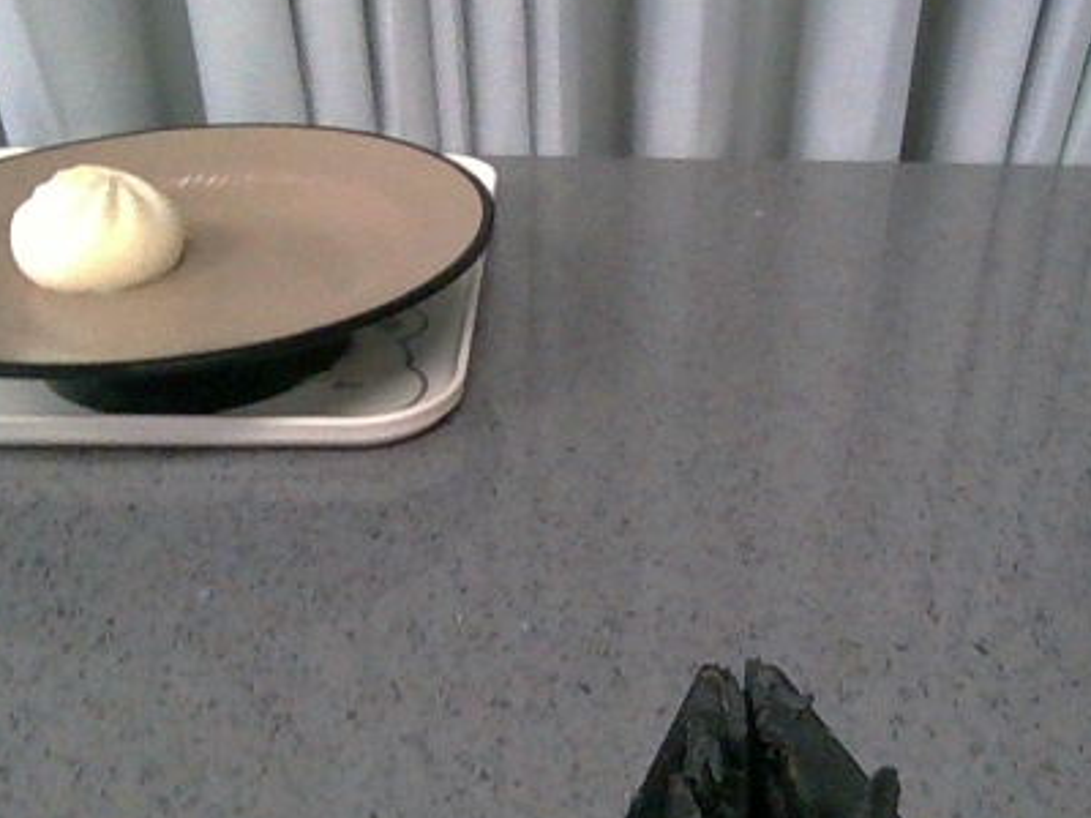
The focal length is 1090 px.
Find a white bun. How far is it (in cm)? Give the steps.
Pixel: (99, 227)
Edge pixels: (98, 164), (98, 293)
Size in the image = 293 - 164 = 129 px
Real size ≈ 4.9 cm
Distance from the camera = focal length · real size / size in the image = 1090 · 4.9 / 129 = 41.4 cm
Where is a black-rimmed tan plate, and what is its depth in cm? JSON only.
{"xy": [295, 233], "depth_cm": 45.3}
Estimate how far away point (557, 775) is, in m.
0.247
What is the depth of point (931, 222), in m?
0.559
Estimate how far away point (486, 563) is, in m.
0.313
